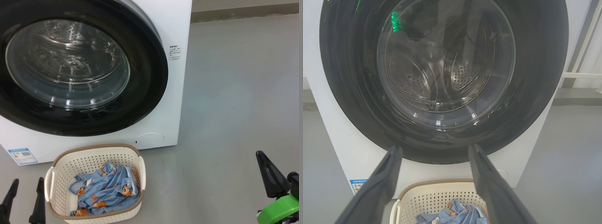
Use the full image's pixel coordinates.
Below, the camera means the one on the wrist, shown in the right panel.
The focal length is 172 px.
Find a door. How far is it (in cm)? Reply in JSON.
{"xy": [529, 103], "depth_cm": 39.2}
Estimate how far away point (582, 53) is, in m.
1.269
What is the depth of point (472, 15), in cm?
33.6
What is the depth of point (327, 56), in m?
0.298
